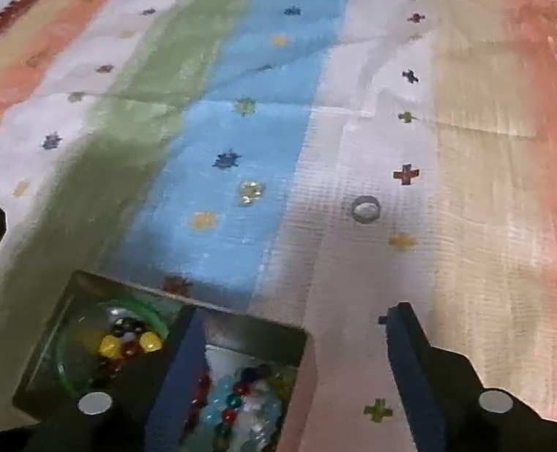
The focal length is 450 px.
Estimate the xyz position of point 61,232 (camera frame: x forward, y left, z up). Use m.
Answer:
(0.336, 0.176, -0.006)

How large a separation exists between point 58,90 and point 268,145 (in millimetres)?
270

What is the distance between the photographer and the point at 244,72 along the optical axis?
42.5 centimetres

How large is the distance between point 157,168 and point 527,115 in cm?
32.7

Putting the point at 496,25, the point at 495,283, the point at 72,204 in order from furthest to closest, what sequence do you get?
the point at 496,25
the point at 72,204
the point at 495,283

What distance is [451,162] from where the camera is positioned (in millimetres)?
329

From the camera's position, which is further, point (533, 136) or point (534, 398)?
point (533, 136)

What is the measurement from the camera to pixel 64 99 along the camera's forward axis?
43.2cm

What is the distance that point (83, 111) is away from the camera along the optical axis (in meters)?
0.418

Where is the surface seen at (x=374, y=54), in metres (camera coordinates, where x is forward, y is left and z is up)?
(0.408, -0.092, 0.166)

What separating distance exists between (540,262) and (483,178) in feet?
0.260

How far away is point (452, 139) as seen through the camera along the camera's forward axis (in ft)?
1.120

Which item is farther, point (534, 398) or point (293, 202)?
point (293, 202)

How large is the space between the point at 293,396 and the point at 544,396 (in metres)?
0.159

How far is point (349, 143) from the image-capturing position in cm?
35.2

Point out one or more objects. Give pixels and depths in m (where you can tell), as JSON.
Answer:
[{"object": "small silver ring", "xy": [365, 208]}, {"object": "striped cloth", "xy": [525, 142], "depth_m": 0.332}, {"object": "two-compartment metal tin", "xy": [290, 354]}]

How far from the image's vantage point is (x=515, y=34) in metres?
0.424

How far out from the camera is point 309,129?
36.6 cm
